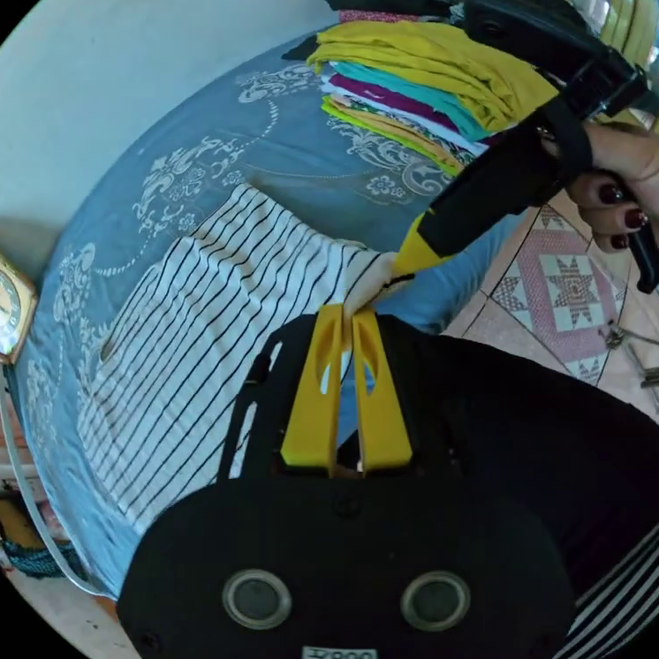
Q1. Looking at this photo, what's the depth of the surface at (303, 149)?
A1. 504 mm

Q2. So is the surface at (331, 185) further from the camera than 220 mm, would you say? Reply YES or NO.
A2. YES

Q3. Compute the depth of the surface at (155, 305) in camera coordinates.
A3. 453 mm

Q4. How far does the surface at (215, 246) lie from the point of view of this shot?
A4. 456 mm

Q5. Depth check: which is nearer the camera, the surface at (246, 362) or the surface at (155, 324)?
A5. The surface at (246, 362)

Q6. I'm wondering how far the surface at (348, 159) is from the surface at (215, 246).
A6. 347 mm

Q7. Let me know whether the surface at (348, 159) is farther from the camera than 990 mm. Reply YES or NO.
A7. NO

